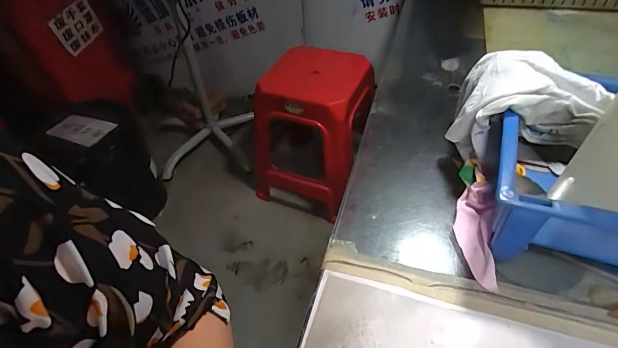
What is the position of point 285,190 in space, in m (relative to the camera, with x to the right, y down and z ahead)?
(-0.092, 0.066, 1.373)

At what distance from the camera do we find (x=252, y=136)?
166.1 cm

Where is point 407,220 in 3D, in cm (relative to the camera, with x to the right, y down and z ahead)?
(10.2, 4.8, 36.2)

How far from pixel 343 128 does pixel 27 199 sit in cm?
96.9

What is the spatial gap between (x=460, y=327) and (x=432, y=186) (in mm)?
155

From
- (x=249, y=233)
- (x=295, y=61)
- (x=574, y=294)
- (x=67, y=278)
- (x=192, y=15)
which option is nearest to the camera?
(x=67, y=278)

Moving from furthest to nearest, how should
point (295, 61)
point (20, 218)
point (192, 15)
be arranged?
point (192, 15)
point (295, 61)
point (20, 218)

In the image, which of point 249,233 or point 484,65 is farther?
point 249,233

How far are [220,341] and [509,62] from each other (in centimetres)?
37.9

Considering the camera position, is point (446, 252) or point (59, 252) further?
point (446, 252)

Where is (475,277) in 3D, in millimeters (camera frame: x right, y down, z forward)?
(149, 92, 314)

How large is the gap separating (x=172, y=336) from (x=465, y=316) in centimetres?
23.3

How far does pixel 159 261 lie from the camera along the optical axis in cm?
24.4

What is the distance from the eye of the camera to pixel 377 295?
306mm

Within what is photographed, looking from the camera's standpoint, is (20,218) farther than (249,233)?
No

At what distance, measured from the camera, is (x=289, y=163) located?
1.703 meters

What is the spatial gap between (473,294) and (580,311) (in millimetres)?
84

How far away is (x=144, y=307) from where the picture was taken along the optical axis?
22.4 cm

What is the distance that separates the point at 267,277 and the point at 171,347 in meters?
0.952

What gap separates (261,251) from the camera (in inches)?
49.17

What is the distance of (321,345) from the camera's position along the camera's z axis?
27.8 cm

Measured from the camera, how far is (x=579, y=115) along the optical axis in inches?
13.20

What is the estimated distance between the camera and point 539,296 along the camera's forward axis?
0.301 m
